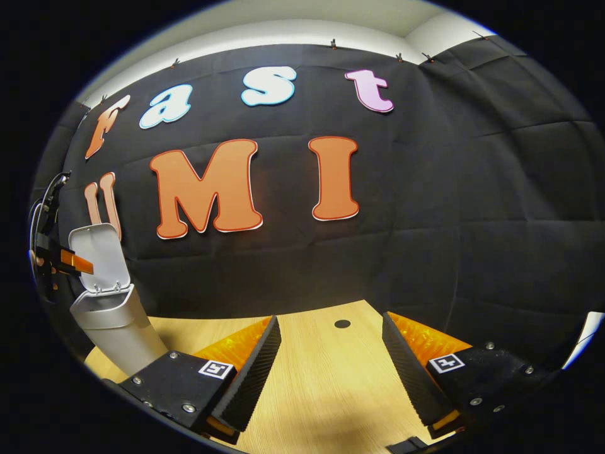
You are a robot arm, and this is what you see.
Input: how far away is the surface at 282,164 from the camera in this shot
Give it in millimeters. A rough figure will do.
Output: 603 mm
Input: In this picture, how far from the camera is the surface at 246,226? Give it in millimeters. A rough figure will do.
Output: 600 mm
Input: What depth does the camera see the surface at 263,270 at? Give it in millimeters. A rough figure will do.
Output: 641 mm
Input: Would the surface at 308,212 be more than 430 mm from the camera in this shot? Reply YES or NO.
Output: YES
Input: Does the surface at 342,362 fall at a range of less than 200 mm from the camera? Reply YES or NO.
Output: NO
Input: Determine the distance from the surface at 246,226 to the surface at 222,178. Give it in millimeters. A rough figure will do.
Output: 185 mm
